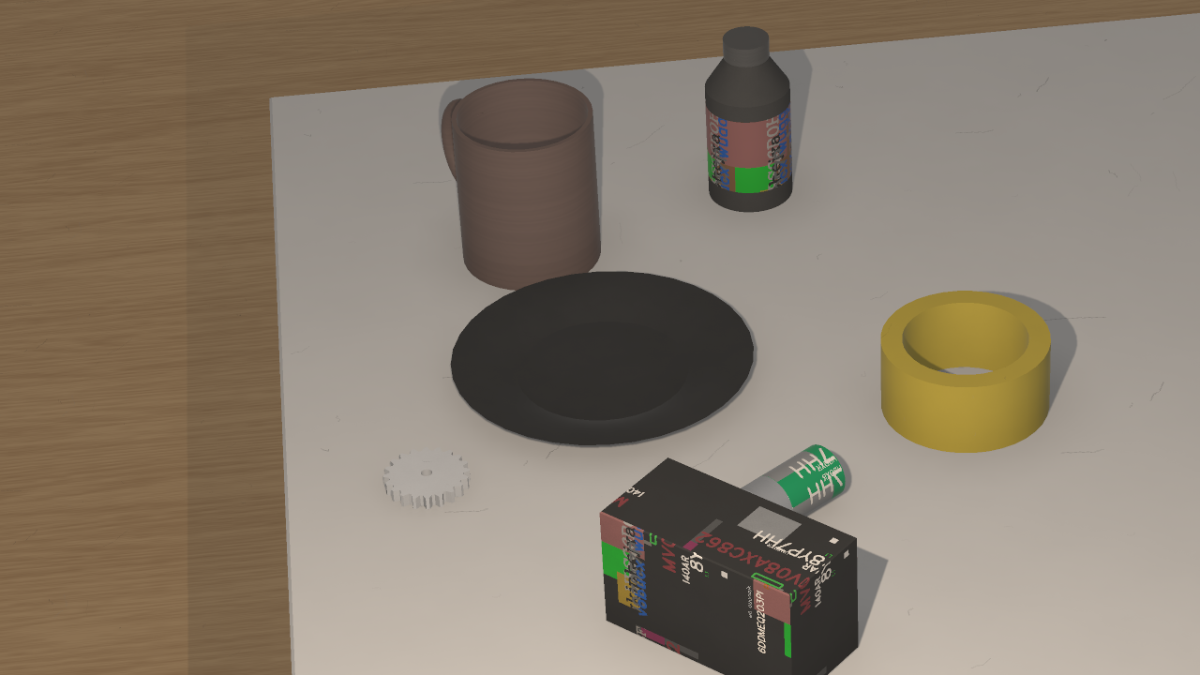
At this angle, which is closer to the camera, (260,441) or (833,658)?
(833,658)

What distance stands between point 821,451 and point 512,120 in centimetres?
36.8

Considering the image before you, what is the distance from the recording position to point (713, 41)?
4.250m

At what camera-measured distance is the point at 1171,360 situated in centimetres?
230.7

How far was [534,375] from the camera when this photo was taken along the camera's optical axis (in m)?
2.321

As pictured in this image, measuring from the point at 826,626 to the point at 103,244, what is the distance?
203.3cm

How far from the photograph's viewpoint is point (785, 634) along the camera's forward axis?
203.0cm

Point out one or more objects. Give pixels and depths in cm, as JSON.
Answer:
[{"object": "battery", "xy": [802, 481], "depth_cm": 217.6}]

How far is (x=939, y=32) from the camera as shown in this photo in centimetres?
424.2

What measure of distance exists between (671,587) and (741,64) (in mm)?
470

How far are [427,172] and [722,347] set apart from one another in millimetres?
306

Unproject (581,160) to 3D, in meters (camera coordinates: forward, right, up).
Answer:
(2.373, -0.012, 0.112)

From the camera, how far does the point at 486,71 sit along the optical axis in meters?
4.221

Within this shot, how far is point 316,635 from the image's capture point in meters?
2.129

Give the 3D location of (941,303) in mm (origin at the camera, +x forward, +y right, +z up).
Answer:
(2286, 208, 21)

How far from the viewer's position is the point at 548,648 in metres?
2.109

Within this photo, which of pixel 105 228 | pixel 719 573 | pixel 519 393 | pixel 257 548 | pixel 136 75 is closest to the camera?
pixel 719 573

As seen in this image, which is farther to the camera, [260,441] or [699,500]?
[260,441]
